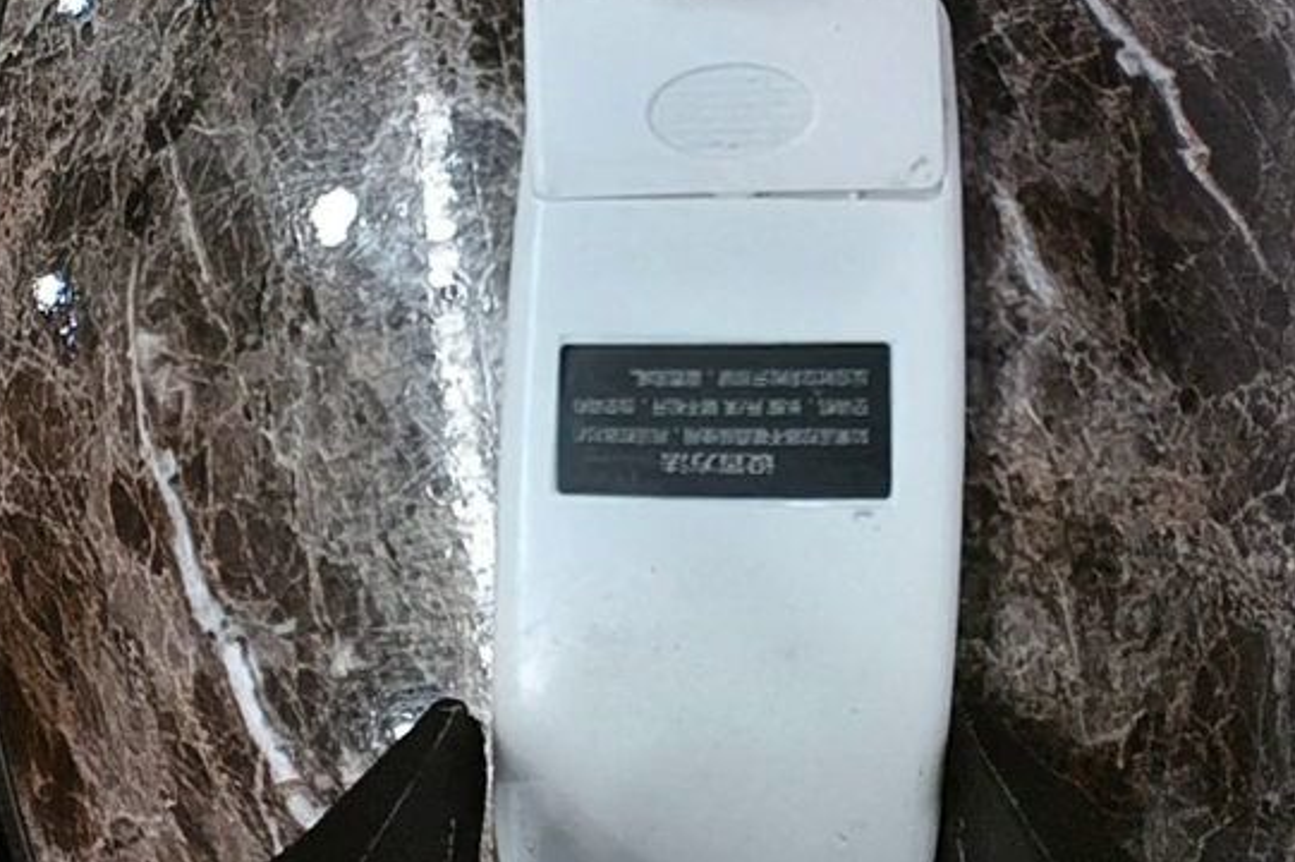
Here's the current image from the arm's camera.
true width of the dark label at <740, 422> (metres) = 0.016
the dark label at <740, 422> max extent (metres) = 0.036
